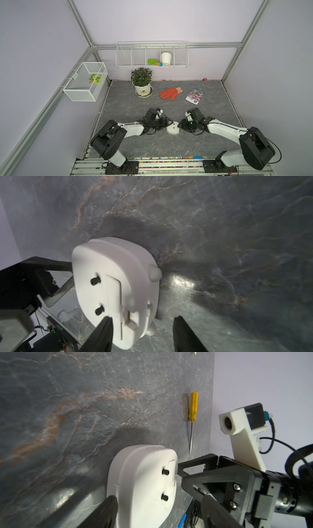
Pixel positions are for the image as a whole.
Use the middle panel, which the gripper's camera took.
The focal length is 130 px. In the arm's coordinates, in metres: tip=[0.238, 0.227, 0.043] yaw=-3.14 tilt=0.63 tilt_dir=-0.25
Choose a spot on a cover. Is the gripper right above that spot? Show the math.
Cover: at (114, 296)
Where the gripper would land: (151, 313)
Offset right in the picture ≈ -0.027 m
Offset up in the picture ≈ 0.013 m
Picture right, in the arm's axes = (cos(yaw), sin(yaw)) = (cos(-3.14), sin(-3.14)) = (-1.000, -0.002)
Picture up, in the arm's axes = (-sin(yaw), cos(yaw)) = (0.002, -1.000)
Move = offset right * picture right + offset up * picture up = -0.027 * (-1.000, -0.002) + 0.013 * (0.002, -1.000) = (0.027, -0.013) m
Goal = tip + move = (0.238, 0.227) + (0.027, -0.013) = (0.265, 0.214) m
Length of the move = sqrt(0.027^2 + (-0.013)^2) = 0.030 m
Lined up (within 0.02 m)? 0.030 >= 0.02, so no
